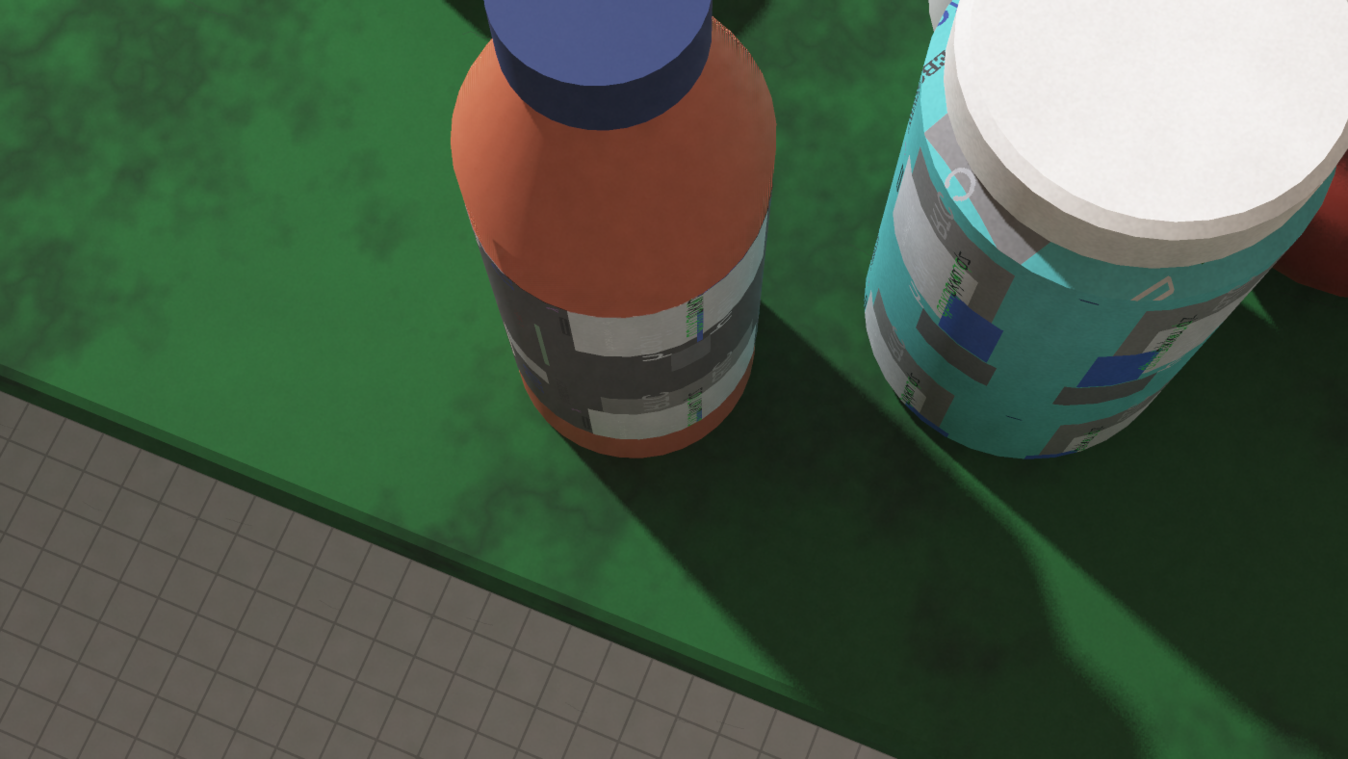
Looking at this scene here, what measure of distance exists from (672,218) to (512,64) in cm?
3.8

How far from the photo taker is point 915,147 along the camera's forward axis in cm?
27.7

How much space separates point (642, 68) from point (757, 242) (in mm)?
65

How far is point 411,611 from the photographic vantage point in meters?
1.212

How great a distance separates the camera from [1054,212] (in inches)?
9.64

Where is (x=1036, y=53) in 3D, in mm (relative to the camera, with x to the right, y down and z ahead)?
(53, -47, 248)

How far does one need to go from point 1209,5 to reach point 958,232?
0.050m

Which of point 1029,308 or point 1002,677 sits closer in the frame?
point 1029,308

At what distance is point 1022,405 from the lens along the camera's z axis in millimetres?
315

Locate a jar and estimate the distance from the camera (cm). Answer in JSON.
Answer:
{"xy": [1094, 203], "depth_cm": 24.1}

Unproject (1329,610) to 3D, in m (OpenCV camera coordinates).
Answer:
(0.132, 0.047, 0.344)

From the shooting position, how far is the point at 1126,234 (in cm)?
24.2

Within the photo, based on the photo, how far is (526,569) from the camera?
348 millimetres

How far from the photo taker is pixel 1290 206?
243 mm

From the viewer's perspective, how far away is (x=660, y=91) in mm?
224

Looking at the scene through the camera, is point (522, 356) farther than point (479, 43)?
No

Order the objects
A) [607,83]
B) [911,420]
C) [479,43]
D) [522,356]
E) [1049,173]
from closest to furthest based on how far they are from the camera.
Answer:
1. [607,83]
2. [1049,173]
3. [522,356]
4. [911,420]
5. [479,43]

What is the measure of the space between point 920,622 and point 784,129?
0.112 meters
